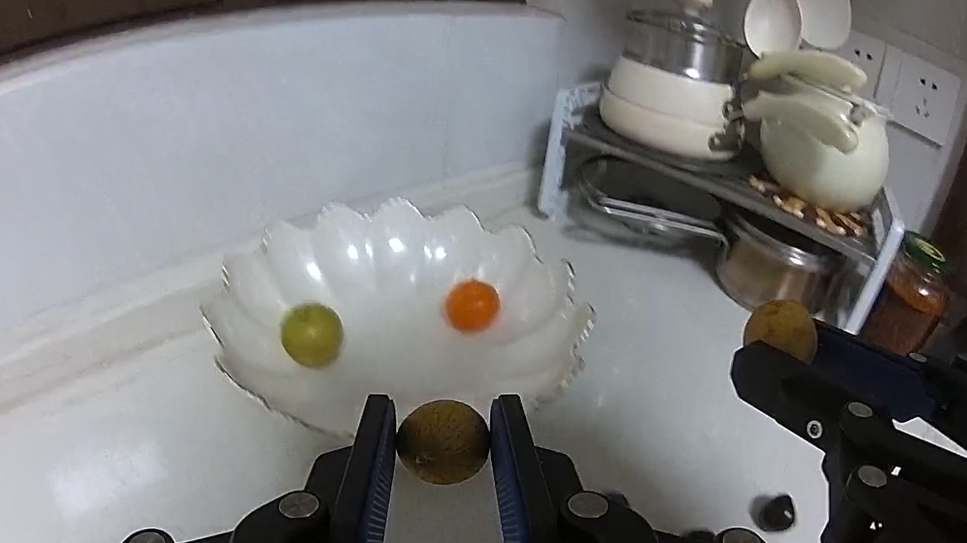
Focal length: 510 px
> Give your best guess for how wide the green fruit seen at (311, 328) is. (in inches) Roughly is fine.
About 2 inches
